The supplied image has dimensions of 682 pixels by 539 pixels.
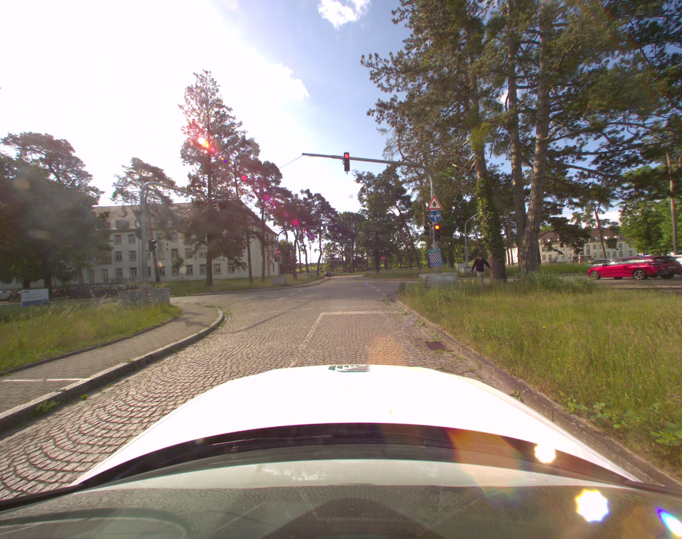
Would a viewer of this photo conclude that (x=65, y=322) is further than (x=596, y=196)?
No

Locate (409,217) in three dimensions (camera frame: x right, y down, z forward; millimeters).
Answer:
(9890, -7818, 39917)

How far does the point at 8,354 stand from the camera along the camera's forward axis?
4.72 m

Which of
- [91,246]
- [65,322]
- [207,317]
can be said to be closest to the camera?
[65,322]

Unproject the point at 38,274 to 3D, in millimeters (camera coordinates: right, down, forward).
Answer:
(-28301, 603, 23480)

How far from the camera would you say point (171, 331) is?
7.26m

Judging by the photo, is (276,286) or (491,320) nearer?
(491,320)

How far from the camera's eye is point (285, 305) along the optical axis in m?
12.4

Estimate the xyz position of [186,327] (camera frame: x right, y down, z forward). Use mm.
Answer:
(-4859, 1788, 7806)

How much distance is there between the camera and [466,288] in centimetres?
1017

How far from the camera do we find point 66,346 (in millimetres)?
5374

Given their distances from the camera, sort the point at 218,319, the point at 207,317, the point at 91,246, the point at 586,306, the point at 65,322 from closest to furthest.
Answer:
the point at 586,306
the point at 65,322
the point at 218,319
the point at 207,317
the point at 91,246

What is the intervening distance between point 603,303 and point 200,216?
95.3 feet

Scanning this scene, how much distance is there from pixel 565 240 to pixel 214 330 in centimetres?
4348

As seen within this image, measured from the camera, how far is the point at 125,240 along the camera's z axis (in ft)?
175

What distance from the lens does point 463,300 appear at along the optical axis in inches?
329

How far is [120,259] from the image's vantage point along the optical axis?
174 feet

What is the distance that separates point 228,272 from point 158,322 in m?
48.4

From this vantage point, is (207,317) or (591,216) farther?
(591,216)

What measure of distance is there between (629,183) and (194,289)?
31798 mm

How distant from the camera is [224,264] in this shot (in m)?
53.0

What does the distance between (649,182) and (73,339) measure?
21.1 meters

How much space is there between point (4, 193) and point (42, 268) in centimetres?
788
